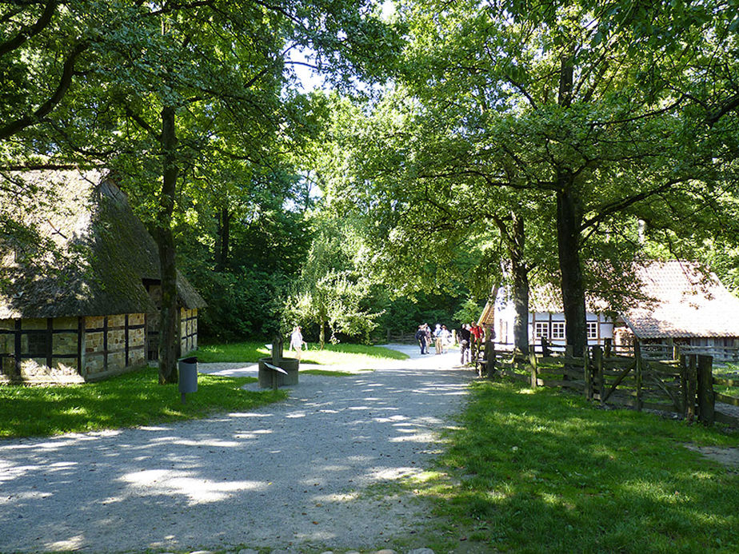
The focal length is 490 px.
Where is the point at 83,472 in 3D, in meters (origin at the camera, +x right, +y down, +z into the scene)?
(-4.01, 2.75, 6.91)

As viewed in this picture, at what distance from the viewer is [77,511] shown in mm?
5516

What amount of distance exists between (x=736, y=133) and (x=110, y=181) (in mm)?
20059

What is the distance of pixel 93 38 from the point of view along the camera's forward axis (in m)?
7.52

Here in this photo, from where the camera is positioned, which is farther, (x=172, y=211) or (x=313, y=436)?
(x=172, y=211)

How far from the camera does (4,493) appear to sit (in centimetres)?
607

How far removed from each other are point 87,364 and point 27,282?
305 centimetres

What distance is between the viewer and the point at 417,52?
1466 cm

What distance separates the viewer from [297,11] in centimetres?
916

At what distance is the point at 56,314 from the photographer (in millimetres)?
14523

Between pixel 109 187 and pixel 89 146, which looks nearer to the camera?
pixel 89 146

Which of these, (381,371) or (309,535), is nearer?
(309,535)

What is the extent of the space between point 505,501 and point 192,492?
147 inches

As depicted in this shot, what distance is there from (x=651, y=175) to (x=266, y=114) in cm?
994

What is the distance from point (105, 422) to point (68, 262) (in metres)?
5.25

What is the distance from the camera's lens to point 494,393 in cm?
1343

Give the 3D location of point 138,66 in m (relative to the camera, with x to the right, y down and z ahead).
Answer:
(-3.38, -3.08, 7.21)

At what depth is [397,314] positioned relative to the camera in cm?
4759

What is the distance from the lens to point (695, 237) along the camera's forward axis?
1534 cm

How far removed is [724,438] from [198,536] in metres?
8.13

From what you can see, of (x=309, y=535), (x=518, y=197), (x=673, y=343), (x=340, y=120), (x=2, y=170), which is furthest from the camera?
(x=673, y=343)

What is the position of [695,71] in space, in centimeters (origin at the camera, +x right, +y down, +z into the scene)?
(734, -463, 1110)

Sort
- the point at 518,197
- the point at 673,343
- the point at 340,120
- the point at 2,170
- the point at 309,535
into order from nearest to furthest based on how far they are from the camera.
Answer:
the point at 309,535 < the point at 2,170 < the point at 518,197 < the point at 340,120 < the point at 673,343
